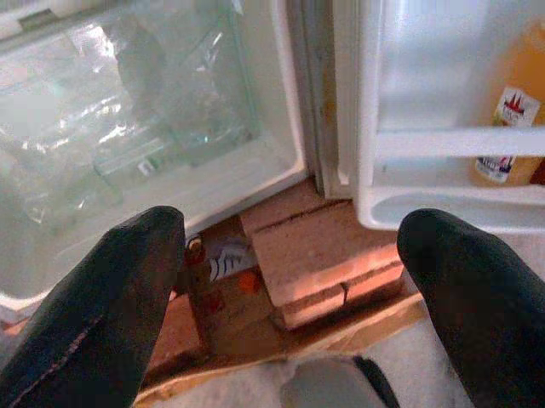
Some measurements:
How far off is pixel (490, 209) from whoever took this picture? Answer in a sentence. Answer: Pixel (490, 209) is at a depth of 30.6cm.
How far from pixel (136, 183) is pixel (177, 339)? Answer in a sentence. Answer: Measured in 3D, the distance from pixel (177, 339) to pixel (136, 183) is 25.3cm.
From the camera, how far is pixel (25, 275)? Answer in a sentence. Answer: The camera sees pixel (25, 275) at a depth of 43.3cm.
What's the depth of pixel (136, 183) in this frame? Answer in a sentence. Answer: The z-distance from the camera to pixel (136, 183) is 49.3cm.
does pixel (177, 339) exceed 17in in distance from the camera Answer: yes
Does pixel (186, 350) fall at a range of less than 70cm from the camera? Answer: yes
